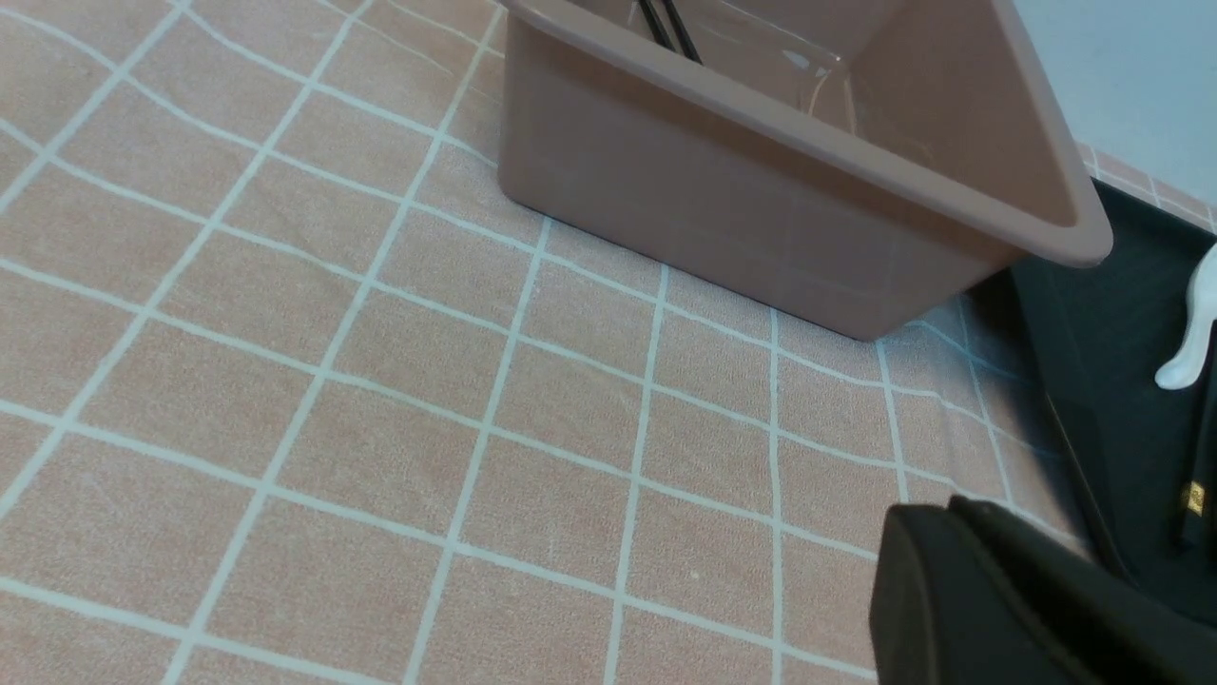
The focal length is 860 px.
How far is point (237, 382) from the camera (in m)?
0.224
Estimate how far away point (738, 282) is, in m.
0.321
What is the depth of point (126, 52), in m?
0.282
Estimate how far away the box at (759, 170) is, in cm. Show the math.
True size ≈ 20.9 cm
Edges: (497, 170), (1084, 170)
Size in the image = 1084 - 497 = 587 px
Distance from the camera = focal length * true size / size in the image = 860 * 20.9 / 587 = 30.6 cm
